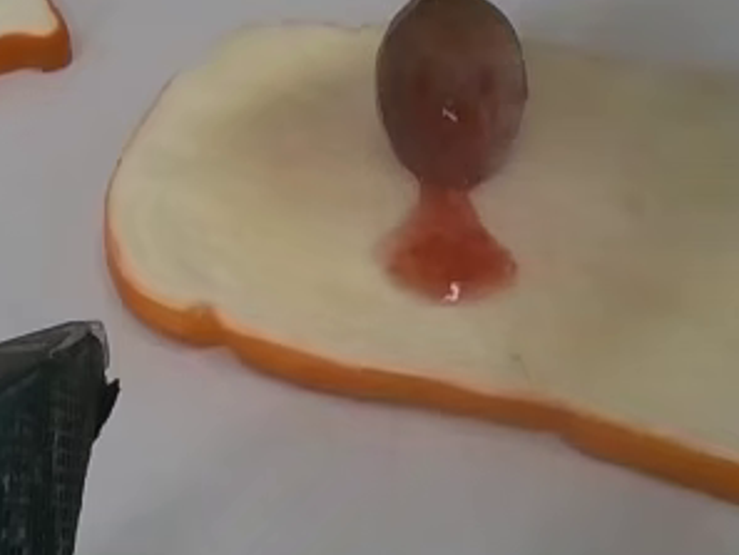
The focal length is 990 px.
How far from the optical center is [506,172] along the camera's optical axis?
0.671ft

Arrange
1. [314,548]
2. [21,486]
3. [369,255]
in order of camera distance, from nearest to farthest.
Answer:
1. [21,486]
2. [314,548]
3. [369,255]

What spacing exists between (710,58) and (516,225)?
0.327 ft

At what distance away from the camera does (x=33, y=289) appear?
193mm

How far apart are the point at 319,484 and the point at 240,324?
0.107ft

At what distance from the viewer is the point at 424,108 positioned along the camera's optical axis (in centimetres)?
18.1

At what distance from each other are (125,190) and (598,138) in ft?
0.33

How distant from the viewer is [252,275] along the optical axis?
0.604 feet

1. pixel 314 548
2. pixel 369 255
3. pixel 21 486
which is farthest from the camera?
pixel 369 255

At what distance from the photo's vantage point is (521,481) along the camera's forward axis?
16.6cm

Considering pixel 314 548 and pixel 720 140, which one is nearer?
pixel 314 548

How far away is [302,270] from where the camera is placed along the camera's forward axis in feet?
0.61

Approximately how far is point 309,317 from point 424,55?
0.170 feet

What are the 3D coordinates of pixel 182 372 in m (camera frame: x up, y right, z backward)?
(-0.018, -0.035, -0.180)

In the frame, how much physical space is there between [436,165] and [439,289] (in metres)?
0.03

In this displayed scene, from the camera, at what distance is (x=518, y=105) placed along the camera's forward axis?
0.618ft

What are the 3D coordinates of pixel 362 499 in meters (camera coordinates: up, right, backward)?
(-0.037, -0.001, -0.163)

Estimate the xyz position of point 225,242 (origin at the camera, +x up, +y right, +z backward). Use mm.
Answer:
(7, -28, -189)

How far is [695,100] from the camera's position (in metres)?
0.22

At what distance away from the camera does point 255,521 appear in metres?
0.16

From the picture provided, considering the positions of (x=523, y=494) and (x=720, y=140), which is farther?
(x=720, y=140)

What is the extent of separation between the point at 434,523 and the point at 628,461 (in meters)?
0.04

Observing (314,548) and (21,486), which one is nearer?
(21,486)
